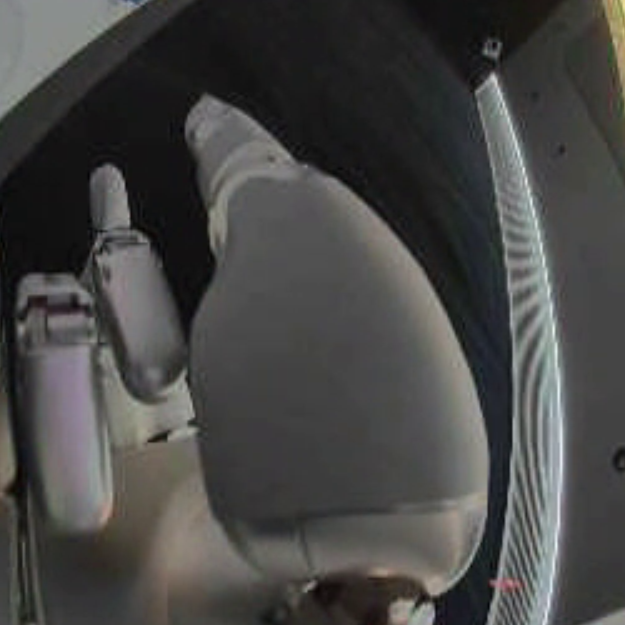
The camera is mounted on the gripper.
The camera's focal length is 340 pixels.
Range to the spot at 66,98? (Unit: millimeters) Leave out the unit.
222
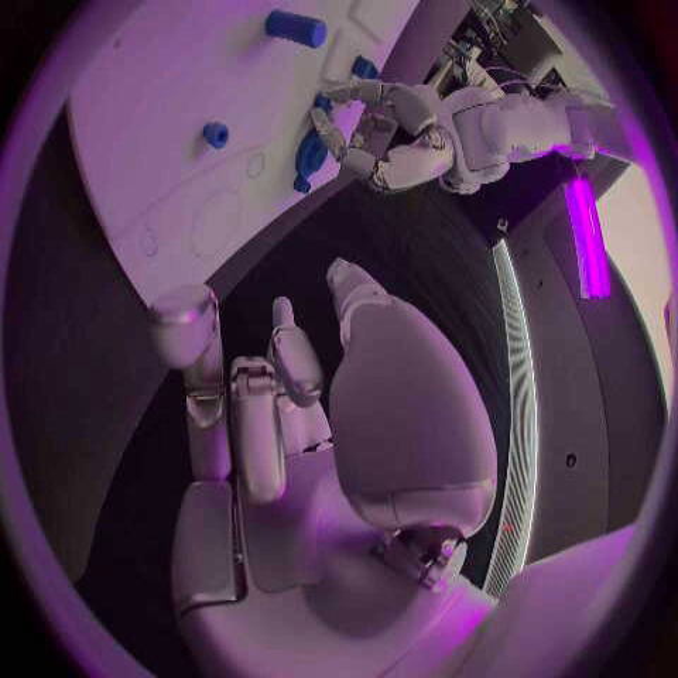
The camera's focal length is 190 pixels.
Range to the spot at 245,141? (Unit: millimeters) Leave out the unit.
117
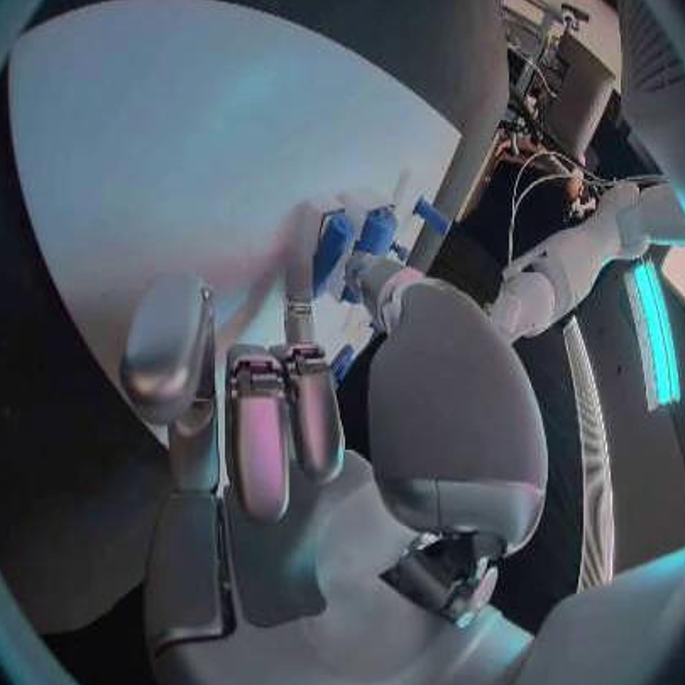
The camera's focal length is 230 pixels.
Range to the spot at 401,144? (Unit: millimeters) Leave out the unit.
147
